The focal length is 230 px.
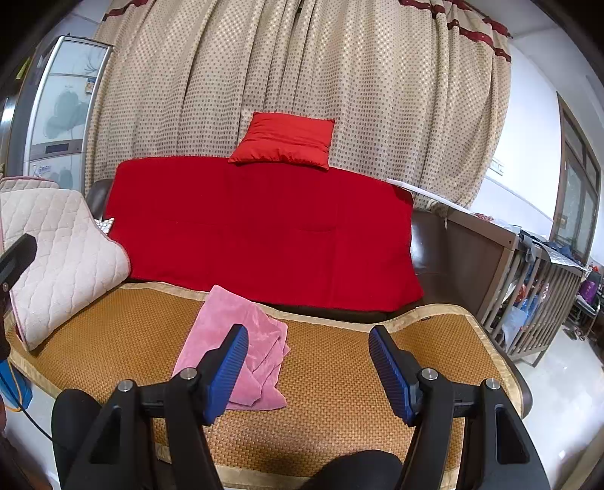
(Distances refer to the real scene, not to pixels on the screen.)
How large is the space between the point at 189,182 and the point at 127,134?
651 millimetres

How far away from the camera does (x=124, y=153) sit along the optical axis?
2.912 feet

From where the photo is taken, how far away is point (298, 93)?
36.55 inches

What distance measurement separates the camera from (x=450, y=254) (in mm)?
924

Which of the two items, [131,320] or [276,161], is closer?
[131,320]

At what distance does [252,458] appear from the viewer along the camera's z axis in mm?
281

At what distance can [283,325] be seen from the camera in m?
0.55

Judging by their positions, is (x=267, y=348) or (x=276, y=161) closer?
(x=267, y=348)

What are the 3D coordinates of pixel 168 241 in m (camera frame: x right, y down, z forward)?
(-0.516, -0.086, 0.757)

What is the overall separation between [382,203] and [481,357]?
2.188 ft

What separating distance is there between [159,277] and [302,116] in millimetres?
976

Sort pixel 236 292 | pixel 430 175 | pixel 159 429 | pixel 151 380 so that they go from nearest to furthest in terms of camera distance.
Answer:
pixel 159 429 → pixel 151 380 → pixel 236 292 → pixel 430 175

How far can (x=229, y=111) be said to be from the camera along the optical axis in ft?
2.92

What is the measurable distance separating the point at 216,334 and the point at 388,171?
1026 millimetres

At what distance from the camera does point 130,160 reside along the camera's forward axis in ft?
2.65

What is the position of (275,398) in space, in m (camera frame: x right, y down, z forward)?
(-0.059, 0.256, 0.383)

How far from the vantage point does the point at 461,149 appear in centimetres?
102.2
